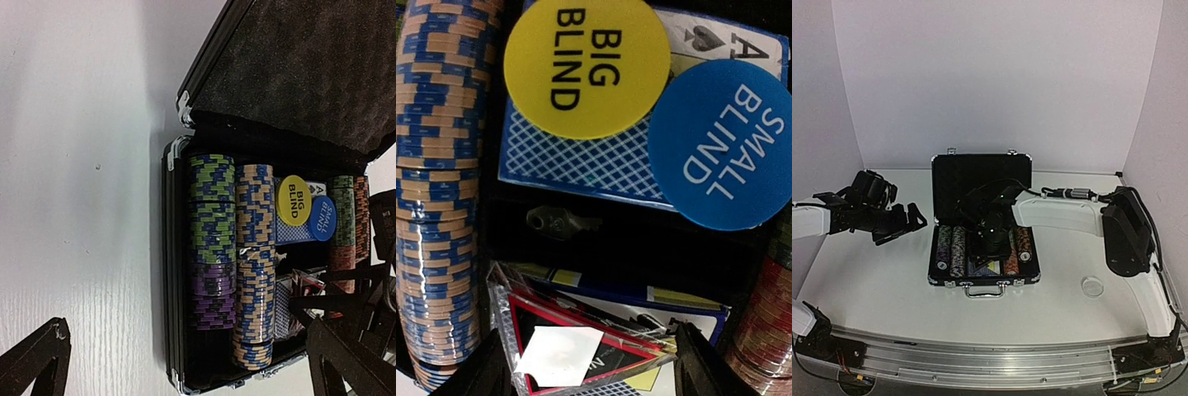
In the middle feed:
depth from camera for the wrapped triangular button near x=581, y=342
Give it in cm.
around 8.7 cm
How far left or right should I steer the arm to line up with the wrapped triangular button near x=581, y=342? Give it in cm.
left 0.3 cm
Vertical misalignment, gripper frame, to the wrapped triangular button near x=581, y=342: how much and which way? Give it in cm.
up 0.6 cm
